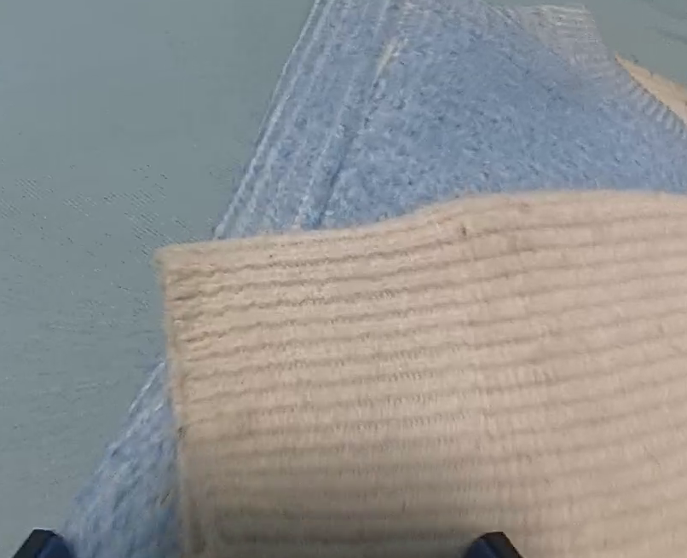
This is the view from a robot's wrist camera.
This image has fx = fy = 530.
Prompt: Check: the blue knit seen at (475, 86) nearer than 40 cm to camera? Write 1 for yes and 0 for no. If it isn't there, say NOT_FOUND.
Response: 1

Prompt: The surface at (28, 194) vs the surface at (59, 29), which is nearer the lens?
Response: Between the surface at (59, 29) and the surface at (28, 194), the nearer to the camera turns out to be the surface at (28, 194).

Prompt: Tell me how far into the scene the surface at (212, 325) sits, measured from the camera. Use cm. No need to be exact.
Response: The distance between the lens and the surface at (212, 325) is 15 cm.

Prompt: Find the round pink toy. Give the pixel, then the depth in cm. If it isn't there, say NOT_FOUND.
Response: NOT_FOUND

